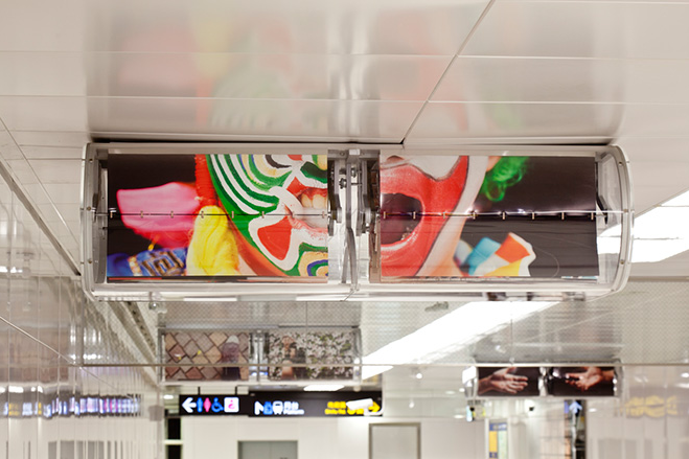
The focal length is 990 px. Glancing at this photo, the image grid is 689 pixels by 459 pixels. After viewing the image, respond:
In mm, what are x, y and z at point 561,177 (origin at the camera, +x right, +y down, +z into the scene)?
(958, -230, 4372)

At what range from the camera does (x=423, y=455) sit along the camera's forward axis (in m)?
21.5

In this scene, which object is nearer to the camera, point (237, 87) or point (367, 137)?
point (237, 87)

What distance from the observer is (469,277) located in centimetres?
425

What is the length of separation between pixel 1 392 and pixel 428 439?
59.4ft

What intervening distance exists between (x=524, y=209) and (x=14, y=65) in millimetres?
2172

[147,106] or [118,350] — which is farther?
[118,350]

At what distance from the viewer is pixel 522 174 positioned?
436 cm

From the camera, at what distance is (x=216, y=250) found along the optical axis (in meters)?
4.19

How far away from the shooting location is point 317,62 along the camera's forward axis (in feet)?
11.2

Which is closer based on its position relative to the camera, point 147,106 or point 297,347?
point 147,106

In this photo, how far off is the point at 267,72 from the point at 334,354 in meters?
6.31

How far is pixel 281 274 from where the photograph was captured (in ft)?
13.8

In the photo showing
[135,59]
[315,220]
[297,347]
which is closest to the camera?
[135,59]

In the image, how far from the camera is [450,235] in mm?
4270

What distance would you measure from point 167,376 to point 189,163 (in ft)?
18.9

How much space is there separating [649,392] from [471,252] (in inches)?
339

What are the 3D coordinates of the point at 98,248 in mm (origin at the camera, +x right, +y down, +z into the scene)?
(-1029, 79, 4156)

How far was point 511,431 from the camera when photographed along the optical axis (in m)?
20.6

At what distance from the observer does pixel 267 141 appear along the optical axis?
4402 millimetres

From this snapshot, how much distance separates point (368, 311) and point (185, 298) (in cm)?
494

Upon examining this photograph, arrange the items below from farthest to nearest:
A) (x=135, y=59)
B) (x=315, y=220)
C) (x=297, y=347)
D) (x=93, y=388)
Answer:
(x=297, y=347) > (x=93, y=388) > (x=315, y=220) > (x=135, y=59)

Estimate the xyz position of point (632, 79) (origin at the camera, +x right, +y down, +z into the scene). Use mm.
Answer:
(1050, -546, 3624)
